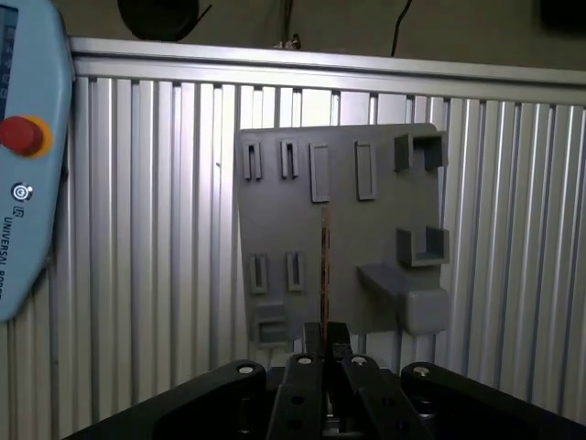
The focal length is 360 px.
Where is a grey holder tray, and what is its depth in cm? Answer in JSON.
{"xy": [373, 173], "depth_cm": 35.9}
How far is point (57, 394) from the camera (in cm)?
36.9
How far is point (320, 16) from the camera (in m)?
1.135
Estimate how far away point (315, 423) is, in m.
0.081
